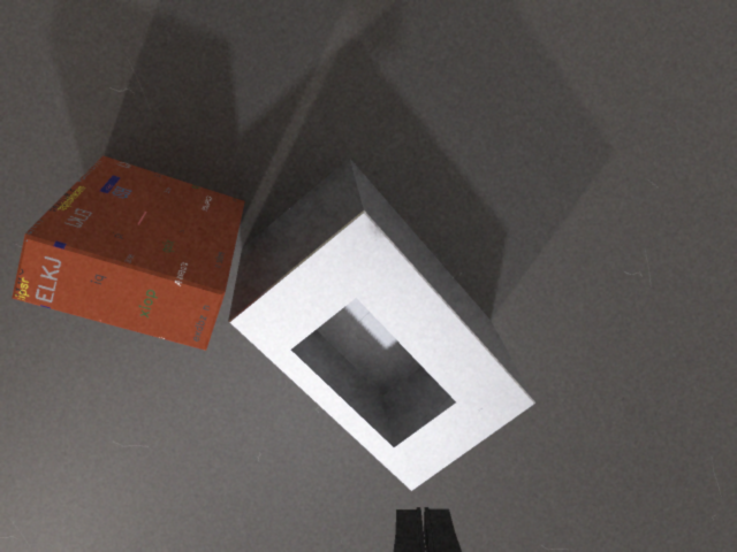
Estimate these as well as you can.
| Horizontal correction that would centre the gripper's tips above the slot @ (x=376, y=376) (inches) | 0.2 inches |
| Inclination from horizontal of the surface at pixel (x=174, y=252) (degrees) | 90° |
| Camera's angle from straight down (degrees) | 25° |
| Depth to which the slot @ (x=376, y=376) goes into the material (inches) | 1.2 inches |
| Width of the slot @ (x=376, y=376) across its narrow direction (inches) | 1.0 inches |
